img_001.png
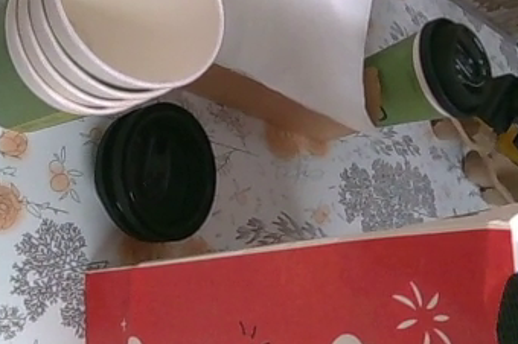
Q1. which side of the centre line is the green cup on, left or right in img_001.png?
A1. right

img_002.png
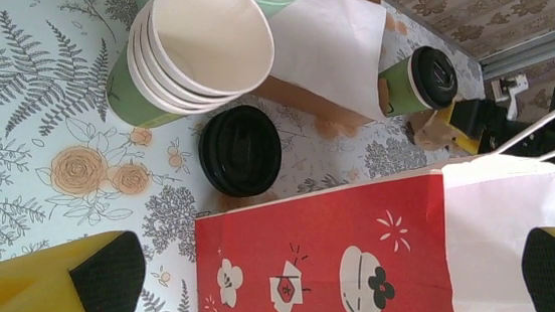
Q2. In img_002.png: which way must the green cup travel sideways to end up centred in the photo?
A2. left

